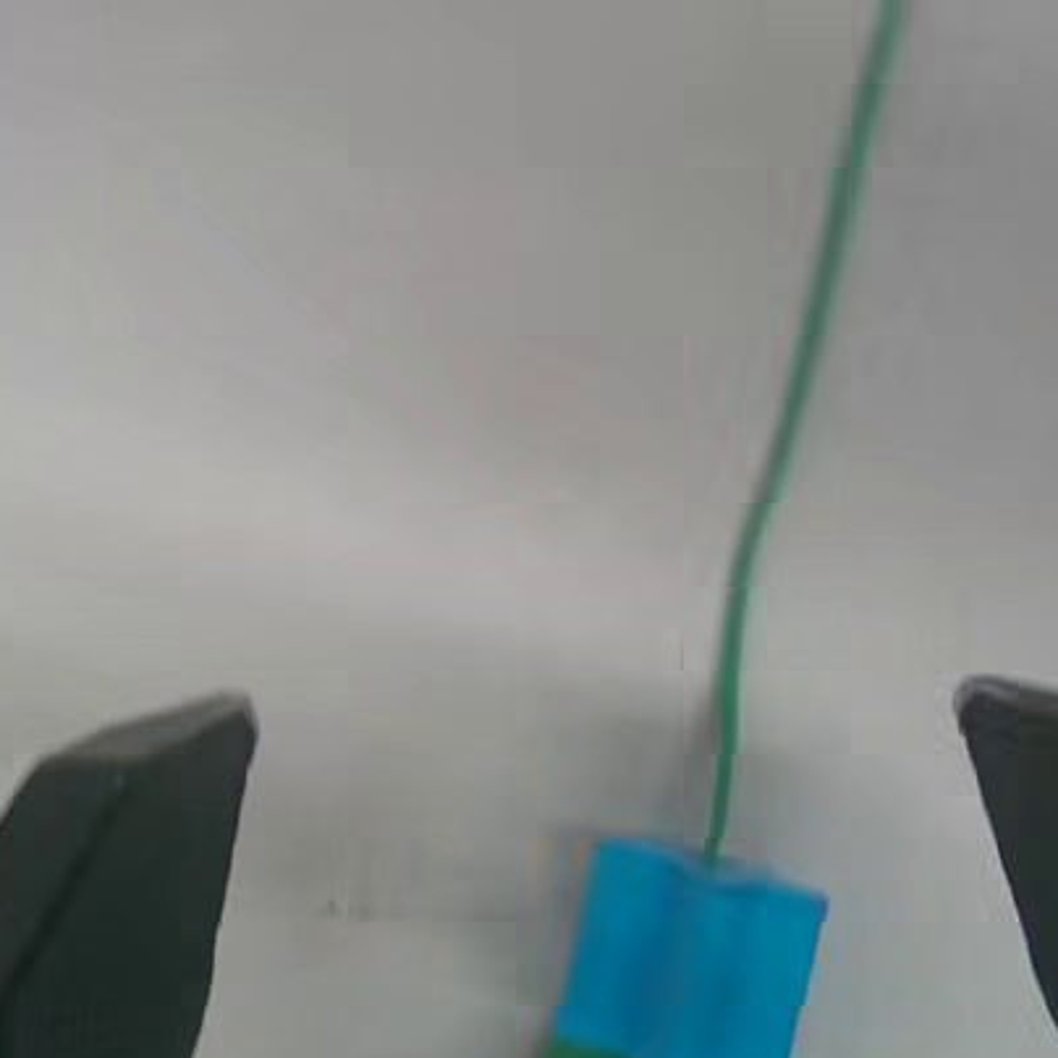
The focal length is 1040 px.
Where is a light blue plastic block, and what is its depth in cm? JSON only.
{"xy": [692, 954], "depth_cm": 13.2}
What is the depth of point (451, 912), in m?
0.166
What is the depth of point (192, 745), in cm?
8.3
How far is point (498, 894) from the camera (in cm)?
16.6
